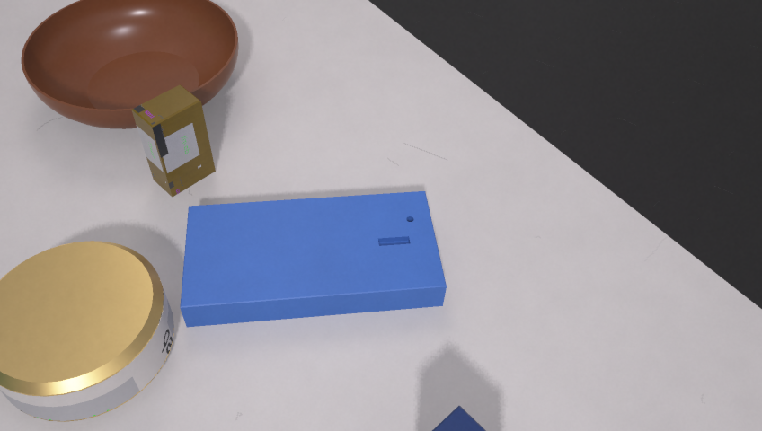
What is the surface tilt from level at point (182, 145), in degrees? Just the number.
90
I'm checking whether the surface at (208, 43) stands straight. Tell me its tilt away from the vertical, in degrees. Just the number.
55
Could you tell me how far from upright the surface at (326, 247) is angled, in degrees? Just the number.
90
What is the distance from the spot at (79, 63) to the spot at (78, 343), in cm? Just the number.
25.2
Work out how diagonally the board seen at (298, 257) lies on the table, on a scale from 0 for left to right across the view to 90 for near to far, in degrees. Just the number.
7
